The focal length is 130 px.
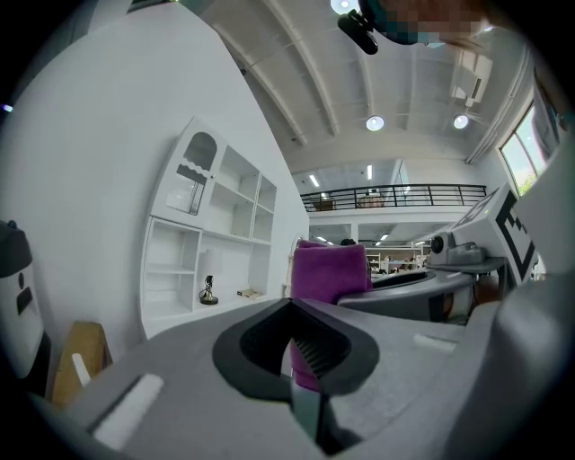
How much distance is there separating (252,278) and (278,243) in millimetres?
674

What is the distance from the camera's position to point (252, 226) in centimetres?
108.6

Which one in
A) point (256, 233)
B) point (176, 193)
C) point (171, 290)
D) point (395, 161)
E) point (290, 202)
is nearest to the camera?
point (176, 193)

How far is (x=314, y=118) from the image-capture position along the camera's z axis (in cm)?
405.7

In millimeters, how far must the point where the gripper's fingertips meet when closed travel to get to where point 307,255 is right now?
36

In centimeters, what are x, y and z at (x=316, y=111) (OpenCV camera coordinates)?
(94.4, -421.9, 379.6)

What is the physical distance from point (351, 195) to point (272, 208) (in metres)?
4.098

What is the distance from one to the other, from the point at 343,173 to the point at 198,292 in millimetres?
6363

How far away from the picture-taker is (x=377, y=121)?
2714 millimetres

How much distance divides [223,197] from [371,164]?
5.910 meters

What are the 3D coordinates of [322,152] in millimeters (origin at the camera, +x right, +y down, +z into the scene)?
(1338, -3213, 4934)

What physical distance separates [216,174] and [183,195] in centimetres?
26.3

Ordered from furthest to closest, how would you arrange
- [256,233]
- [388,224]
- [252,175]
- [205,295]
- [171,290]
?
[388,224]
[256,233]
[252,175]
[205,295]
[171,290]

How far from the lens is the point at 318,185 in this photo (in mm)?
6020

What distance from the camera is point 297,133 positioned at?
4.619m

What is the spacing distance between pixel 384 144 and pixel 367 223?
10.310 feet

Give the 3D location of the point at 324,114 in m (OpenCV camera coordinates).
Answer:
(1.247, -4.189, 3.866)

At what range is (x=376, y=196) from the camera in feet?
13.246

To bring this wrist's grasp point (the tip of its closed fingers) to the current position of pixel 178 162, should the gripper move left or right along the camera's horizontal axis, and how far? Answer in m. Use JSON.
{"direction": "left", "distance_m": 0.598}

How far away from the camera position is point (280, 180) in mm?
1971

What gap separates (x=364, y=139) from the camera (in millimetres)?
4240

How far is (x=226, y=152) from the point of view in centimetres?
91.1

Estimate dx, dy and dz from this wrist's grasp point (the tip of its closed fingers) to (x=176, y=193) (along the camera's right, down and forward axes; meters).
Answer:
(-0.589, -0.250, 0.454)

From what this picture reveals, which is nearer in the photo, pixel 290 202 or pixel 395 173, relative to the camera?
pixel 290 202

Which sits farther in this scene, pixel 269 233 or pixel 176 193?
pixel 269 233

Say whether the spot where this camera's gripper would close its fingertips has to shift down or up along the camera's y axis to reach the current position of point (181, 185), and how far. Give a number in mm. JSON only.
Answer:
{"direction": "up", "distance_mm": 299}

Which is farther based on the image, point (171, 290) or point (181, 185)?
point (171, 290)
